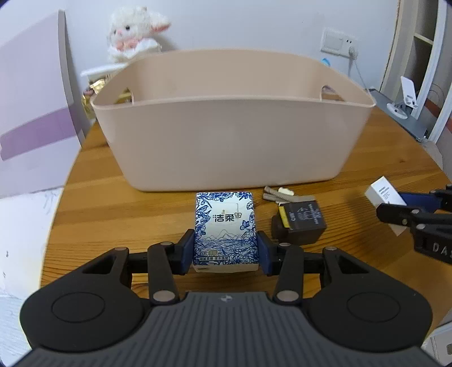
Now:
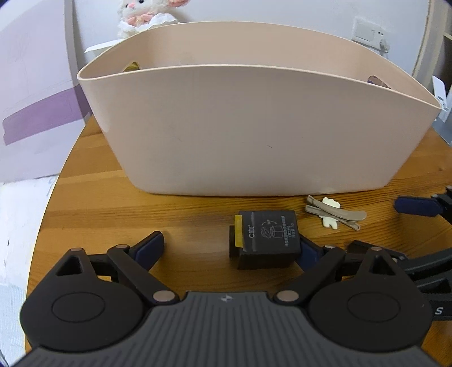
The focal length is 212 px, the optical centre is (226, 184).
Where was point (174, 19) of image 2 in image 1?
[157, 44]
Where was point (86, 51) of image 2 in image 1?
[81, 75]
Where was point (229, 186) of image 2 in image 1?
[204, 182]
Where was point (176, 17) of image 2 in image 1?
[159, 42]
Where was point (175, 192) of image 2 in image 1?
[164, 190]
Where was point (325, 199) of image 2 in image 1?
[280, 189]
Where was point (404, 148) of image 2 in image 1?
[343, 143]
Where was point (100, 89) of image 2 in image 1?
[111, 117]
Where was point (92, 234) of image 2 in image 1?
[99, 226]
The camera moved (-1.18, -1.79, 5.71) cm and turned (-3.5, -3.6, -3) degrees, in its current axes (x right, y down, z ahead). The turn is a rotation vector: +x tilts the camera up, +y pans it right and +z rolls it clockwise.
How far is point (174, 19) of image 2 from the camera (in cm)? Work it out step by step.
Match in image 1: (157, 44)
Lens distortion: too large to triangulate
Estimated depth: about 31.9 cm
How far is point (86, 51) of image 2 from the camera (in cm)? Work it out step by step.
Match in image 1: (81, 75)
Lens distortion: too large to triangulate
Estimated depth: about 25.7 cm
